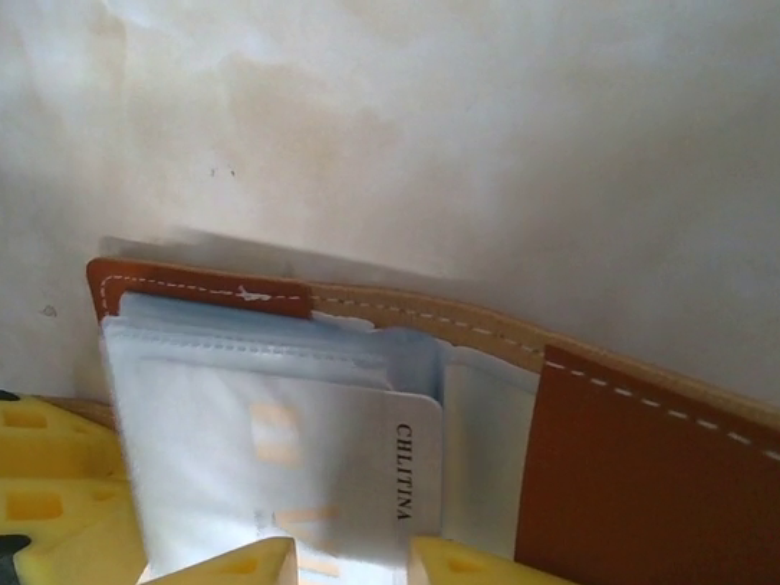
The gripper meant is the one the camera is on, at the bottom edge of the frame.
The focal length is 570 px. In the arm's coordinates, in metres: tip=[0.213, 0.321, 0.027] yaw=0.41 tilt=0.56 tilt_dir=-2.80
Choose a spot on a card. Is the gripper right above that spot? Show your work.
Card: at (365, 459)
Spot straight below the gripper: (358, 558)
Error right in the image ≈ 0.000 m
Error up in the image ≈ 0.018 m
Image right, in the arm's axes = (cos(yaw), sin(yaw)) = (cos(0.41), sin(0.41)) = (0.917, 0.399)
Image up, in the arm's axes = (-sin(yaw), cos(yaw)) = (-0.399, 0.917)
Move = error right × image right + error up × image up = 0.000 × (0.917, 0.399) + 0.018 × (-0.399, 0.917) = (-0.007, 0.017) m
Goal = tip + move = (0.213, 0.321) + (-0.007, 0.017) = (0.206, 0.338) m
Length of the move = √((-0.007)² + 0.017²) = 0.018 m
Lined up (within 0.02 m)? 0.018 < 0.02, so yes
